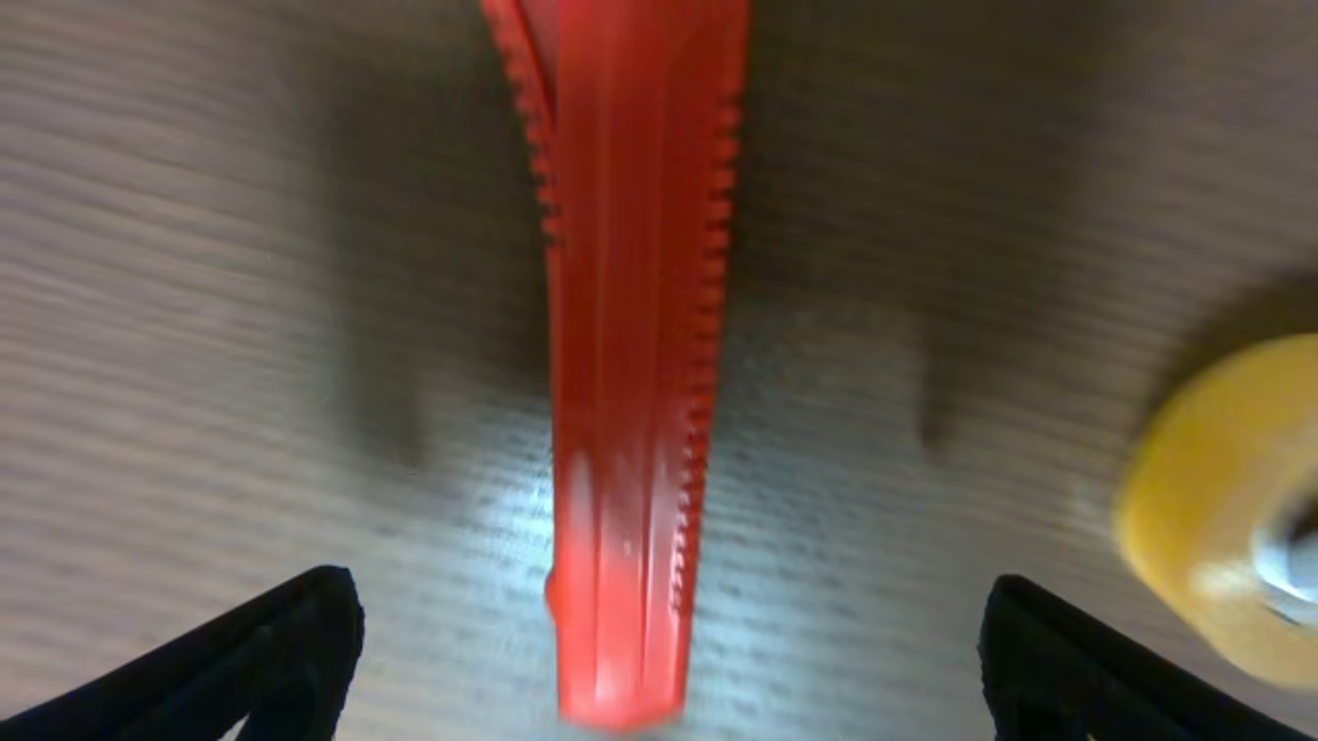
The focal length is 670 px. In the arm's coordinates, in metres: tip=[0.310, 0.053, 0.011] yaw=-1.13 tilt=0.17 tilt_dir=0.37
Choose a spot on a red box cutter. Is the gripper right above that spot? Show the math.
Red box cutter: pixel (625, 64)
Spot straight below the gripper: (657, 556)
Error right in the picture: about -0.005 m
Error up in the picture: about 0.072 m
Picture right, in the arm's axes = (cos(yaw), sin(yaw)) = (cos(-1.13), sin(-1.13)) = (0.427, -0.904)
Picture up, in the arm's axes = (-sin(yaw), cos(yaw)) = (0.904, 0.427)
Move = error right * picture right + error up * picture up = -0.005 * (0.427, -0.904) + 0.072 * (0.904, 0.427) = (0.063, 0.035) m
Target = tip + move = (0.310, 0.053) + (0.063, 0.035) = (0.373, 0.088) m
Length of the move = sqrt(0.063^2 + 0.035^2) = 0.072 m
Lined up (within 0.02 m)? 0.072 >= 0.02, so no
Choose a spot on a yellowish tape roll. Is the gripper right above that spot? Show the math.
Yellowish tape roll: pixel (1220, 497)
Spot straight below the gripper: (657, 556)
Error right in the picture: about 0.090 m
Error up in the picture: about 0.011 m
Picture right, in the arm's axes = (cos(yaw), sin(yaw)) = (cos(-1.13), sin(-1.13)) = (0.427, -0.904)
Picture up, in the arm's axes = (-sin(yaw), cos(yaw)) = (0.904, 0.427)
Move = error right * picture right + error up * picture up = 0.090 * (0.427, -0.904) + 0.011 * (0.904, 0.427) = (0.048, -0.077) m
Target = tip + move = (0.310, 0.053) + (0.048, -0.077) = (0.358, -0.024) m
Length of the move = sqrt(0.048^2 + (-0.077)^2) = 0.091 m
Lined up (within 0.02 m)? 0.091 >= 0.02, so no
